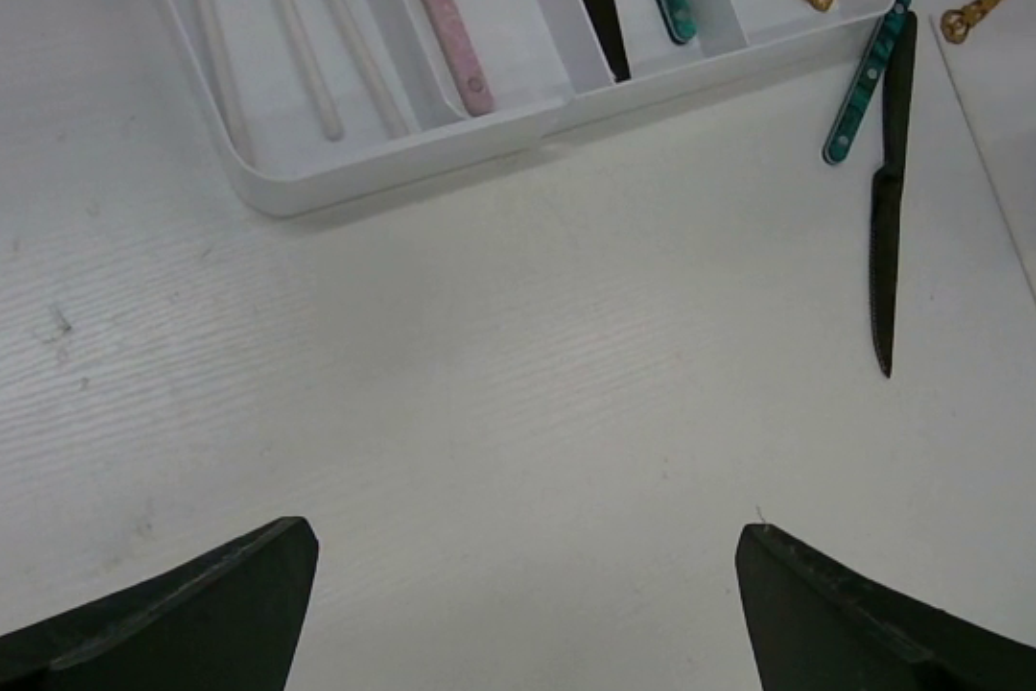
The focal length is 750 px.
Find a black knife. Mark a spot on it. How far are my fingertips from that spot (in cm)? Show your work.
Where the fingertips would meet: at (526, 537), depth ≈ 14.9 cm
Black knife: at (896, 89), depth ≈ 42.7 cm
Forward = object depth − fingertip depth = 42.7 − 14.9 = 27.8 cm
Right of the fingertips ≈ 20.2 cm
Down from the fingertips ≈ -22.5 cm
Straight-line distance = √(forward² + right² + down²) = √(27.8² + 20.2² + (-22.5)²) = 41.1 cm
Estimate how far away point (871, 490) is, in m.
0.413
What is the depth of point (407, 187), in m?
0.332
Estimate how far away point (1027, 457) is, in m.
0.456
